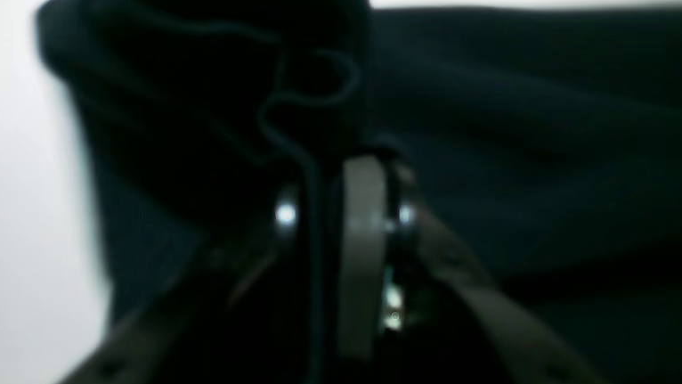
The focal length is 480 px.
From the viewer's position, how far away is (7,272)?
0.469ft

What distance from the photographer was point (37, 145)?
0.493 feet

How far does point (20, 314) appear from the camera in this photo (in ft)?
0.464

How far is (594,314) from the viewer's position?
0.168 metres

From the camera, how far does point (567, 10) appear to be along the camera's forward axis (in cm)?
18.7

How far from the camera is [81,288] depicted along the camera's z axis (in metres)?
0.144

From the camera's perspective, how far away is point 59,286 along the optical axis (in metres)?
0.144

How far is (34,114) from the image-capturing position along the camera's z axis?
15.2 cm
